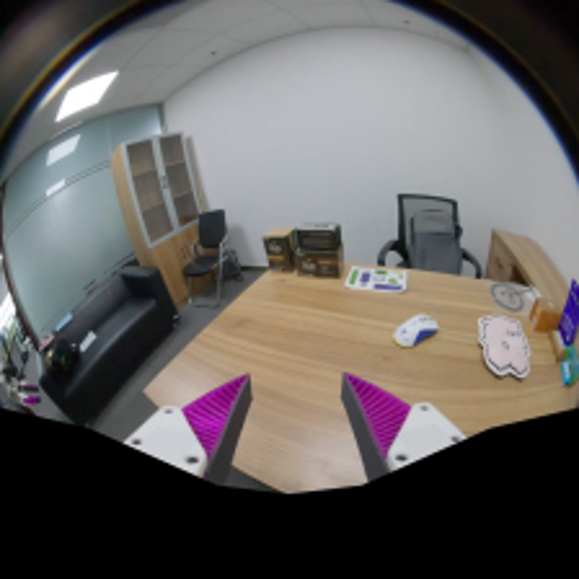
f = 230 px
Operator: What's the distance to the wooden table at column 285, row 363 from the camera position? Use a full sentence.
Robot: Seen from the camera, the wooden table at column 285, row 363 lies at a depth of 47.7 cm.
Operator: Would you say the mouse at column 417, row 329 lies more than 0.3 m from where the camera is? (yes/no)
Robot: yes
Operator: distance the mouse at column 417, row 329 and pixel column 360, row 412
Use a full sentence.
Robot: The segment joining the mouse at column 417, row 329 and pixel column 360, row 412 has a length of 42.2 cm.
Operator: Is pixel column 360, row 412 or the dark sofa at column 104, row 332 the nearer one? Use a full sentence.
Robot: Comparing pixel column 360, row 412 and the dark sofa at column 104, row 332, the smaller distance from the camera belongs to pixel column 360, row 412.
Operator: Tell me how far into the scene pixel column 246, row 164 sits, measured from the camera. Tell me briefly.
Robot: Pixel column 246, row 164 sits 197.8 cm from the camera.
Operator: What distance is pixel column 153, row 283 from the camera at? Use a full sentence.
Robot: The range from the camera to pixel column 153, row 283 is 159.5 cm.
